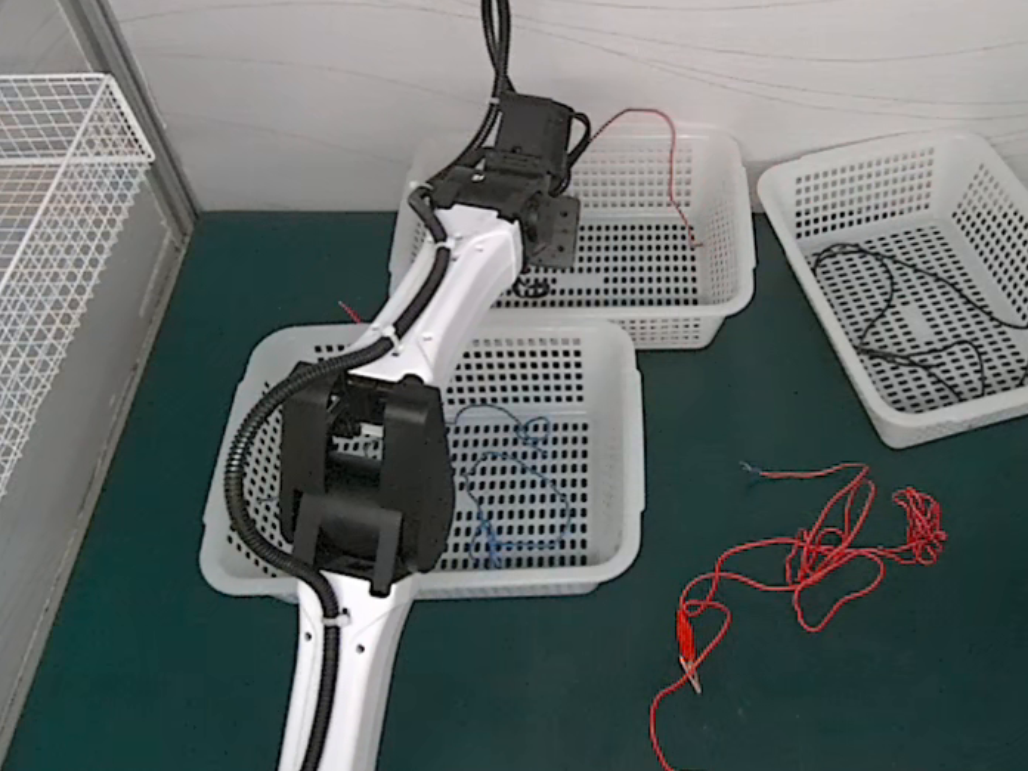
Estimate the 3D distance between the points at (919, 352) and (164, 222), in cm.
86.0
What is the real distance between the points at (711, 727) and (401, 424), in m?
0.410
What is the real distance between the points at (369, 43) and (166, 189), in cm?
32.2
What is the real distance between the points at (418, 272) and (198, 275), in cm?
59.4
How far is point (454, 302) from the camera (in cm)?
71.0
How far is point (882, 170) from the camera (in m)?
1.186
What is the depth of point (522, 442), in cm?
103.6
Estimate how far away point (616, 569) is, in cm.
84.8
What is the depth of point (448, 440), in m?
0.656
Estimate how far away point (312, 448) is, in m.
0.645
